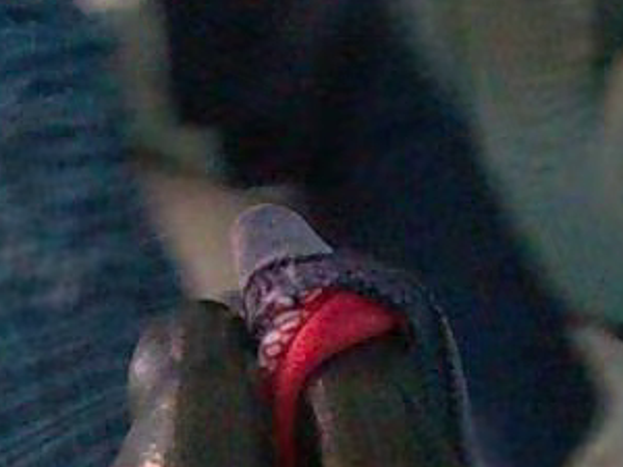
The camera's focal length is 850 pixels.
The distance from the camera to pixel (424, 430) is 3 in.
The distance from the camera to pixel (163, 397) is 3 in.
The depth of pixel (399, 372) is 3 in.
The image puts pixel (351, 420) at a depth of 3 in.
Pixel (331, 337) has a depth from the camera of 3 in.
